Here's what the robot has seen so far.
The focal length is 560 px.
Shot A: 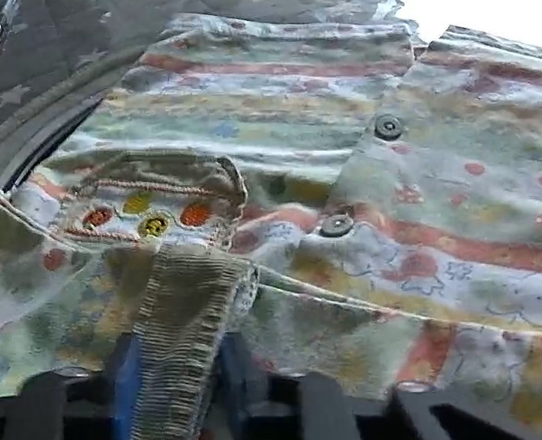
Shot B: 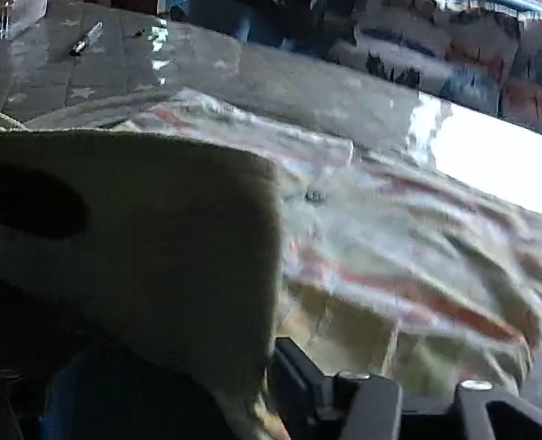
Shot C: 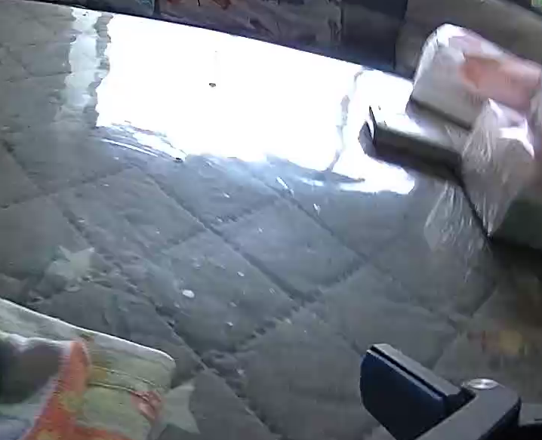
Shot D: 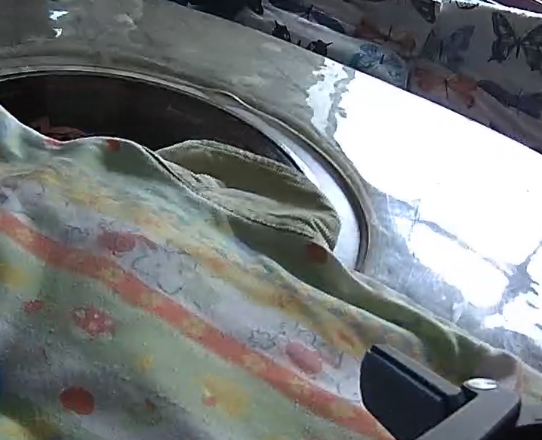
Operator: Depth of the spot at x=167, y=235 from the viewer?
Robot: The depth of the spot at x=167, y=235 is 0.210 metres.
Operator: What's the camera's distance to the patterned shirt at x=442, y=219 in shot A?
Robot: The patterned shirt at x=442, y=219 in shot A appears at a camera distance of 0.216 metres.
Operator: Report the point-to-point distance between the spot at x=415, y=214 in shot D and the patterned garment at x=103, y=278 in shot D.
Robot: A string stretched from the spot at x=415, y=214 in shot D to the patterned garment at x=103, y=278 in shot D would measure 0.216 metres.
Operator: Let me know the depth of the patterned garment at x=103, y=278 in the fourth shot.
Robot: The estimated depth of the patterned garment at x=103, y=278 in the fourth shot from the camera is 0.179 metres.
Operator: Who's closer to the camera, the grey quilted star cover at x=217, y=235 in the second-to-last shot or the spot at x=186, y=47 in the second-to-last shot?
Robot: Looking at the grey quilted star cover at x=217, y=235 in the second-to-last shot and the spot at x=186, y=47 in the second-to-last shot, what sits nearer the lens is the grey quilted star cover at x=217, y=235 in the second-to-last shot.
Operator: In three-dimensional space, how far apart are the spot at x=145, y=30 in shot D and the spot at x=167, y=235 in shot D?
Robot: The estimated distance from the spot at x=167, y=235 in shot D to the spot at x=145, y=30 in shot D is 0.339 metres.
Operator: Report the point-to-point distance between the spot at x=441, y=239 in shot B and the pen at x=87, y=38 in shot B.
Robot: In the real scene, the spot at x=441, y=239 in shot B and the pen at x=87, y=38 in shot B are separated by 0.455 metres, point to point.
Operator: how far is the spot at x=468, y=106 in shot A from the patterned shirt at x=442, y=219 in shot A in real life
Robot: The 3D distance between the patterned shirt at x=442, y=219 in shot A and the spot at x=468, y=106 in shot A comes to 0.083 metres.
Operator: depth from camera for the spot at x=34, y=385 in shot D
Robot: The camera is separated from the spot at x=34, y=385 in shot D by 0.140 metres.
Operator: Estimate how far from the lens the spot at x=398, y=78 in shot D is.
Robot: The spot at x=398, y=78 in shot D lies at roughly 1.682 metres from the camera.
